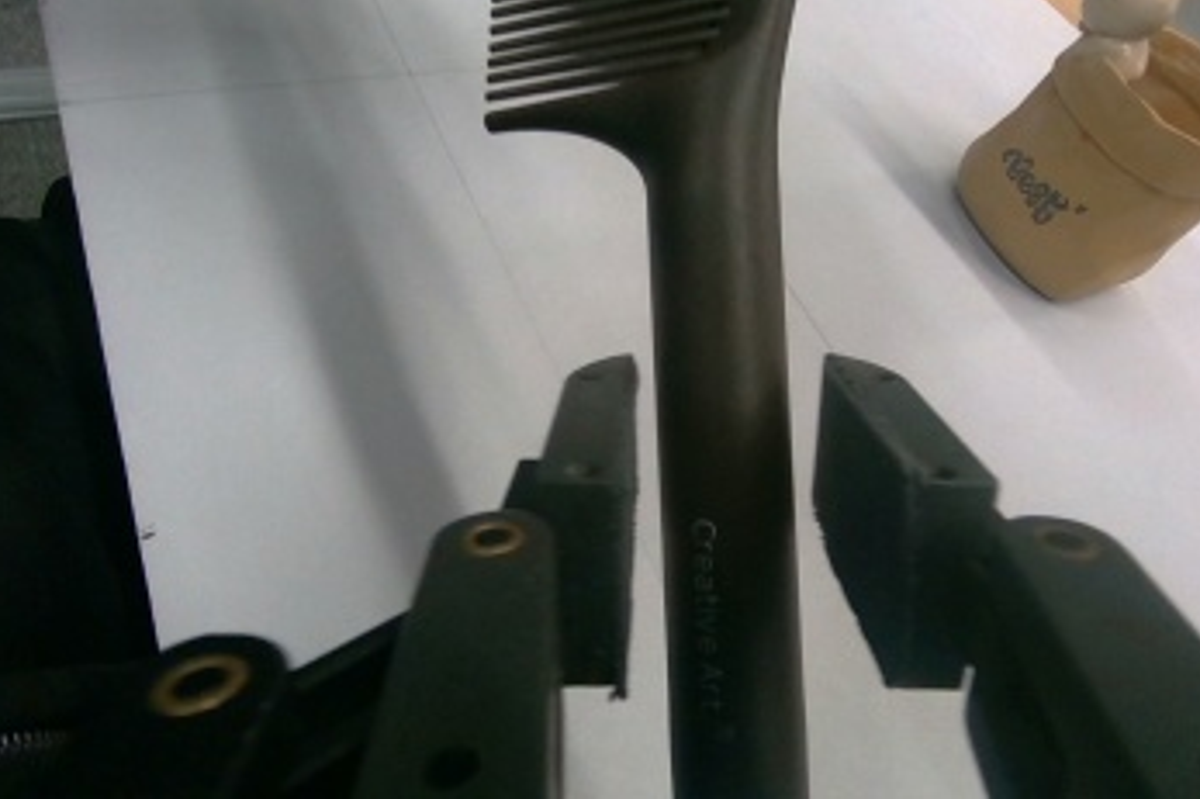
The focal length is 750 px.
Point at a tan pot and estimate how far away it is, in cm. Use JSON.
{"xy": [1115, 157], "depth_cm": 25.1}
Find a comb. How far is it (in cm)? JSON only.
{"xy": [638, 53], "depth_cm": 9.2}
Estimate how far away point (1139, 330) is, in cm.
30.3
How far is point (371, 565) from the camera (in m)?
0.180
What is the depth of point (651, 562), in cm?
19.9
